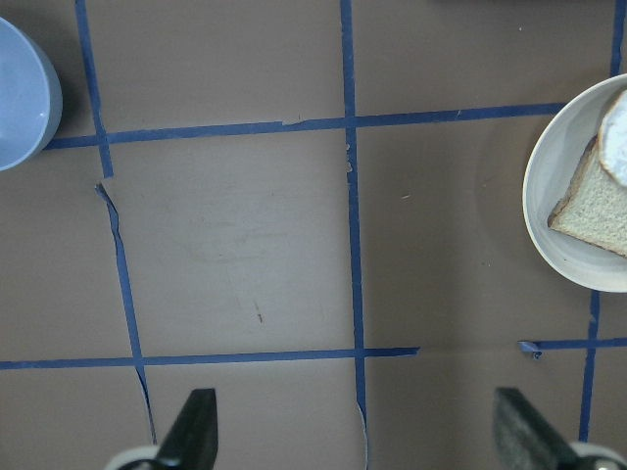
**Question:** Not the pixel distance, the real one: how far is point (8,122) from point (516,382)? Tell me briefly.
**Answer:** About 23 inches.

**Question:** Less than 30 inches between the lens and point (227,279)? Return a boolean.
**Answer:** true

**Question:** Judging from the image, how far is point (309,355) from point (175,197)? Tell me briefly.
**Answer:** Estimated: 9 inches.

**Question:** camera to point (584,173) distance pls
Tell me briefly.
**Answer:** Somewhere near 16 inches.

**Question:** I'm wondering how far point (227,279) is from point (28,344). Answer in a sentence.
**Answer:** I'd say 10 inches.

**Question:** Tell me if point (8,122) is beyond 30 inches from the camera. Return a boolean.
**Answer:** false

